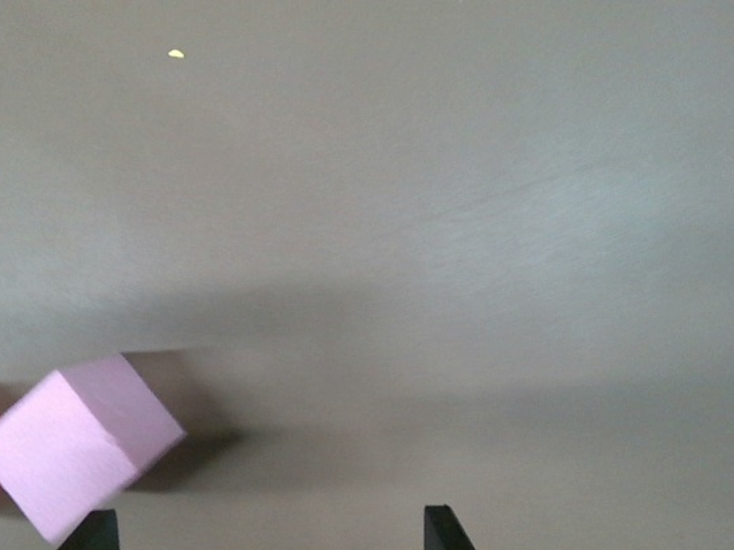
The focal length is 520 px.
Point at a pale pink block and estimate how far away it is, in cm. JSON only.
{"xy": [86, 430], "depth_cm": 23.9}
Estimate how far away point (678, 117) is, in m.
0.25
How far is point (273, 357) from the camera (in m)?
0.29
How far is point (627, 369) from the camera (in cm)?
26.7
